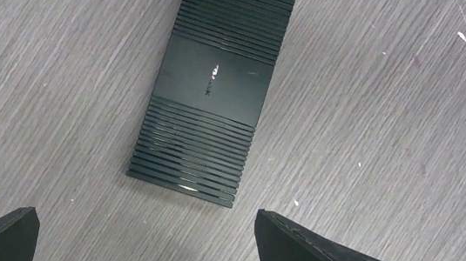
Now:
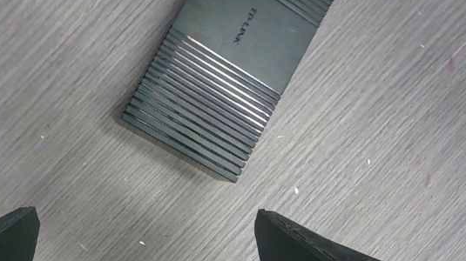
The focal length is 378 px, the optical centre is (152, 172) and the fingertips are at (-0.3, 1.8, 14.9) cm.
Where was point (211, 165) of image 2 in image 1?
[209, 196]
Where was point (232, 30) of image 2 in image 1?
[201, 86]
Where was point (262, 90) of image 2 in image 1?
[237, 126]
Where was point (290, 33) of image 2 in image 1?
[250, 75]
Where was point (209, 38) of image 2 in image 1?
[184, 96]
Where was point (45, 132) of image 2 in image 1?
[74, 196]
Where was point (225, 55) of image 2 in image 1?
[200, 106]
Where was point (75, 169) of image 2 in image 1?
[102, 221]
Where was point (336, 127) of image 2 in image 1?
[320, 140]
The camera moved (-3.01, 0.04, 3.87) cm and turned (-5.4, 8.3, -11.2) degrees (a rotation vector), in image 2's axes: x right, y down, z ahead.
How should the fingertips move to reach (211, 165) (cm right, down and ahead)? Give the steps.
Match in image 1: (209, 196)
Lens distortion: small
Corrected for the turn = (209, 196) rotated by (5.4, -8.3, 11.2) degrees = (152, 166)
Parallax in x = 152 - 211 = -59 px
Pixels from centre = 152 - 152 = 0 px
Depth = (focal length · move right - pixels from centre · move ahead) / parallax = (378 · (-3.01) - 0 · 3.87) / (-59) = (-1137.78 - 0) / (-59) = -1137.78 / (-59) = 19.3 cm
Right of the camera = (x - centre x) · depth / focal length = (211 - 152) · 19.3 / 378 = 3.0 cm
Down from the camera = (y - centre y) · depth / focal length = (165 - 172) · 19.3 / 378 = -0.4 cm
From the fingertips = (right, down, depth) - fingertips = (3.0, -0.4, 19.3) - (-0.3, 1.8, 14.9) = (3.3, -2.2, 4.4) cm
Is that point where the fingertips would close? no
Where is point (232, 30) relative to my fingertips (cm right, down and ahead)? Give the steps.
Match in image 1: (201, 86)
Lens distortion: small
Corrected for the turn = (201, 86) rotated by (5.4, -8.3, 11.2) degrees = (166, 55)
Parallax in x = 166 - 232 = -66 px
Pixels from centre = 166 - 152 = 14 px
Depth = (focal length · move right - pixels from centre · move ahead) / parallax = (378 · (-3.01) - 14 · 3.87) / (-66) = (-1137.78 - 54.18) / (-66) = -1191.96 / (-66) = 18.1 cm
Right of the camera = (x - centre x) · depth / focal length = (232 - 152) · 18.1 / 378 = 3.8 cm
Down from the camera = (y - centre y) · depth / focal length = (30 - 172) · 18.1 / 378 = -6.8 cm
From the fingertips = (right, down, depth) - fingertips = (3.8, -6.8, 18.1) - (-0.3, 1.8, 14.9) = (4.1, -8.6, 3.2) cm
Is that point where the fingertips would close? no
